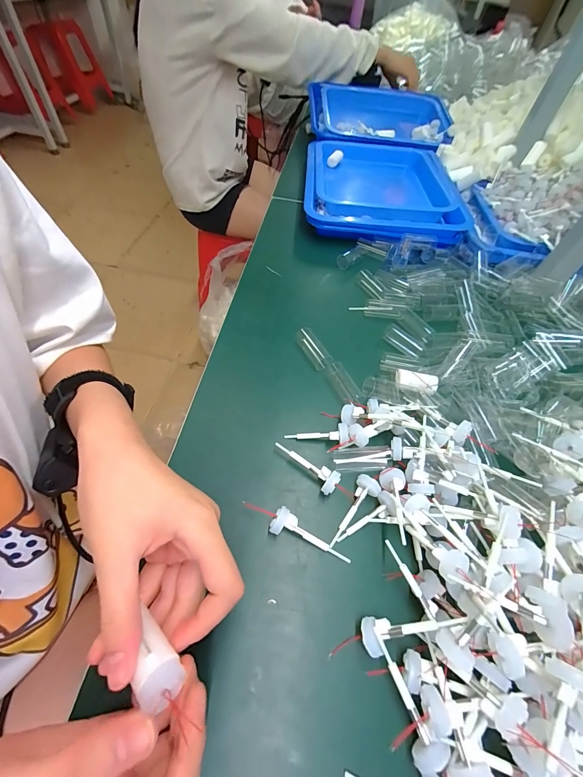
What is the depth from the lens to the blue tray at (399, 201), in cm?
54.8
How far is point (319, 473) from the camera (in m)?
0.26
